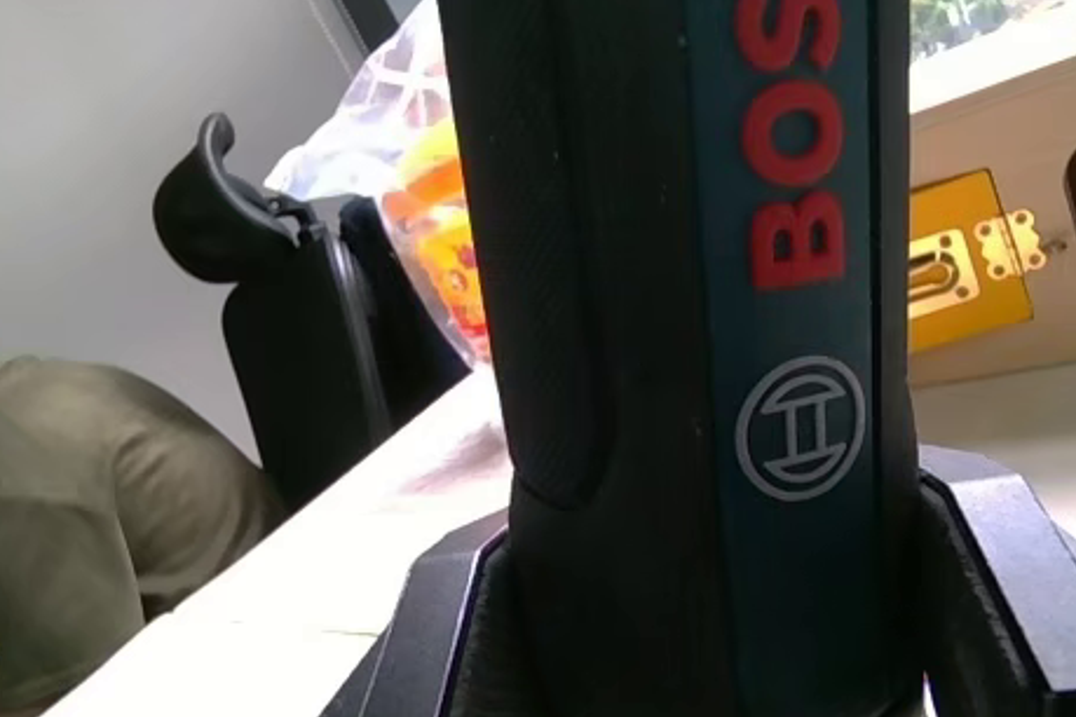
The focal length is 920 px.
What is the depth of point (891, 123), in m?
0.063
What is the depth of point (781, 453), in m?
0.067
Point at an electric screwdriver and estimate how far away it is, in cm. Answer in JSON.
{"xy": [678, 76], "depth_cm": 5.7}
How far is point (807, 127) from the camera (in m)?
0.060
